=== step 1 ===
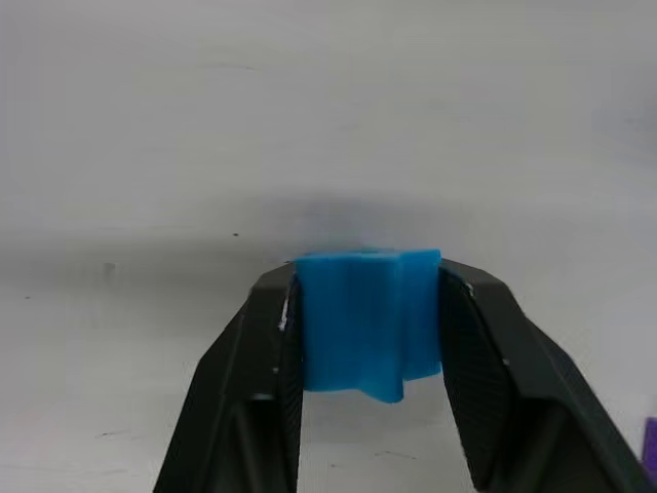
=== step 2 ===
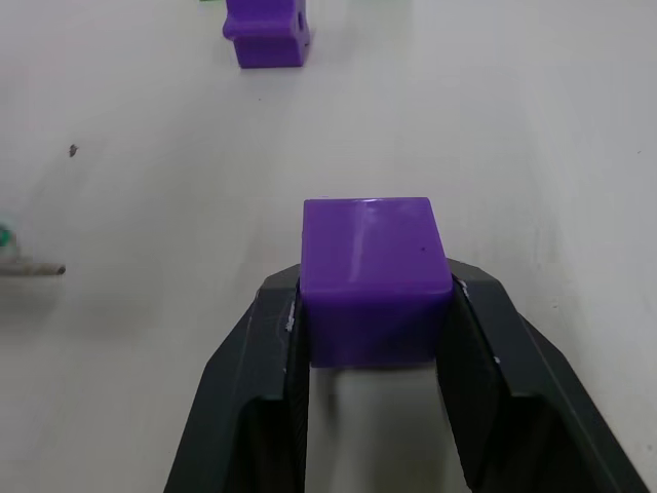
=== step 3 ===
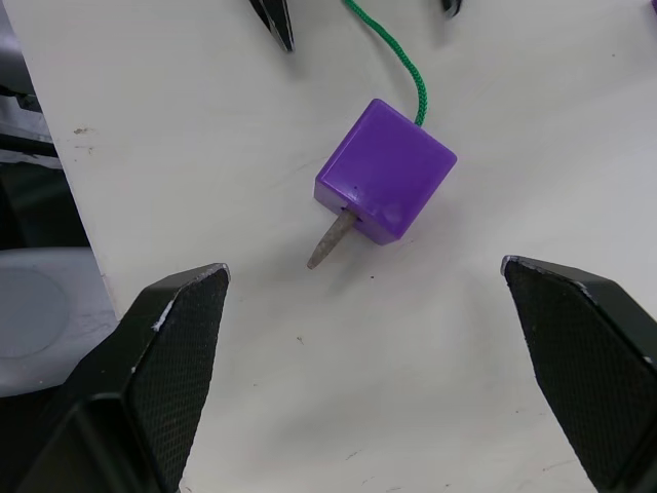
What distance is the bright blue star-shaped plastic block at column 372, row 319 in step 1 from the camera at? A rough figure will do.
82 millimeters
